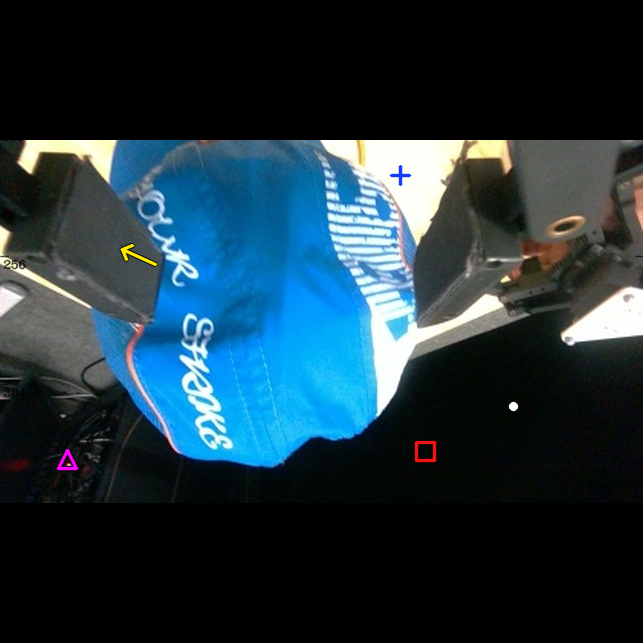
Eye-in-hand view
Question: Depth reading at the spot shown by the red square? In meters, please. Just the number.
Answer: 1.168

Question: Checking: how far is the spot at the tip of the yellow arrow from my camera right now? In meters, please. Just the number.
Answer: 0.082

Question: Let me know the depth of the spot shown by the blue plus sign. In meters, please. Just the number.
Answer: 0.317

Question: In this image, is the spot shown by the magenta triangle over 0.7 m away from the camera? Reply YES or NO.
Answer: YES

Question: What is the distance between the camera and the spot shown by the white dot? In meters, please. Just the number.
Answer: 1.091

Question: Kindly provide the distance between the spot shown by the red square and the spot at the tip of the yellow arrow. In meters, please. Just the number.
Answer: 1.257

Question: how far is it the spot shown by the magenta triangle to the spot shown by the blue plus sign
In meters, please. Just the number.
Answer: 1.951

